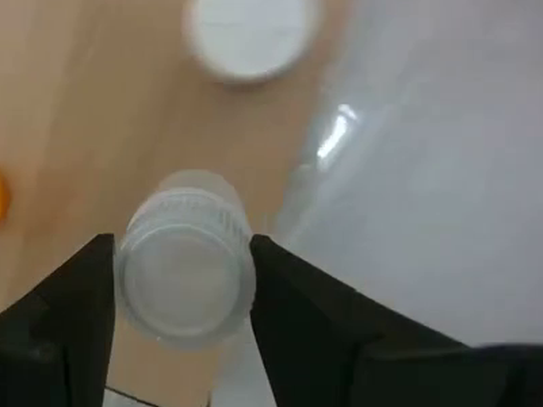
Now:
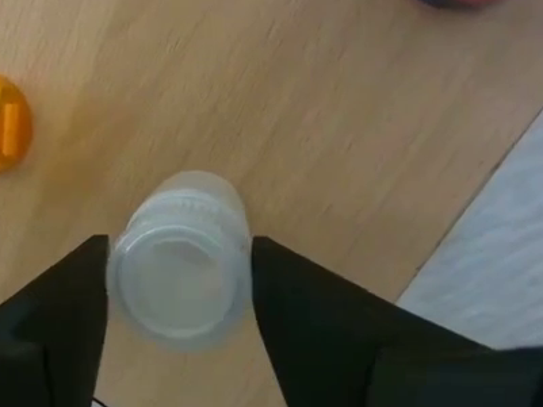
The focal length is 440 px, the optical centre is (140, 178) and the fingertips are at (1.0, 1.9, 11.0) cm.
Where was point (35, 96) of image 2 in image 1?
[9, 174]
